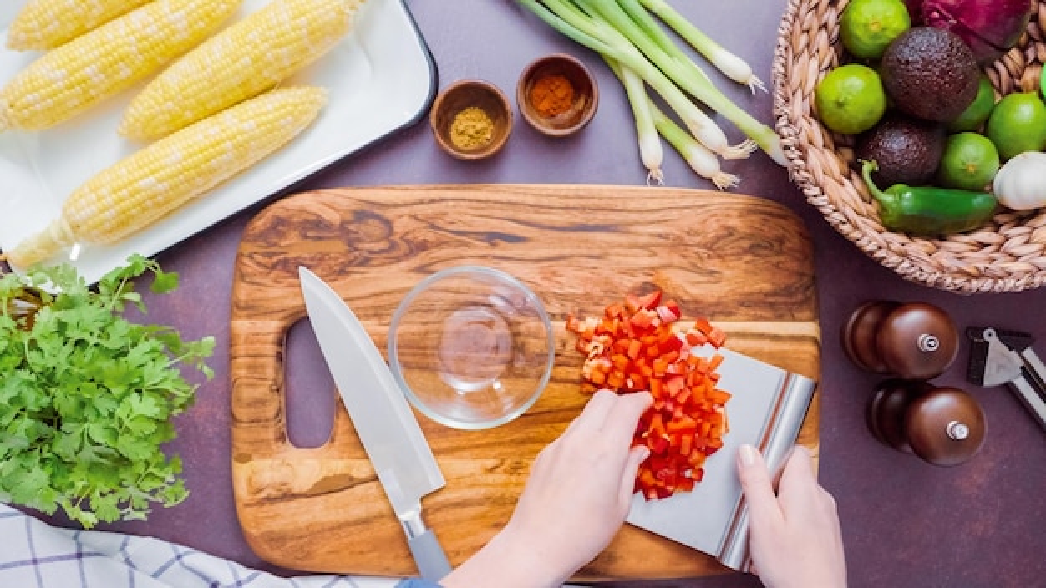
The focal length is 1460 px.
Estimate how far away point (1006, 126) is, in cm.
106.0
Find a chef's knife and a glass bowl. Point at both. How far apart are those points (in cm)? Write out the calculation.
Chef's knife: pixel (378, 418), depth ~ 108.8 cm
Glass bowl: pixel (472, 346), depth ~ 110.9 cm
Offset in the image plane ~ 8.7 cm
Depth offset = 110.9 - 108.8 = 2.1 cm
Total distance = sqrt(offset in the image plane**2 + depth offset**2) = sqrt(8.7**2 + 2.1**2) = 8.9 cm
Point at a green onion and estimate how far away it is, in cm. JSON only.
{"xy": [642, 122], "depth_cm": 113.7}
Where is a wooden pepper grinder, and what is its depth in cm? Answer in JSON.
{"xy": [928, 421], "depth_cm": 108.2}
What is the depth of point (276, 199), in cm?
113.5
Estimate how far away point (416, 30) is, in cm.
112.1
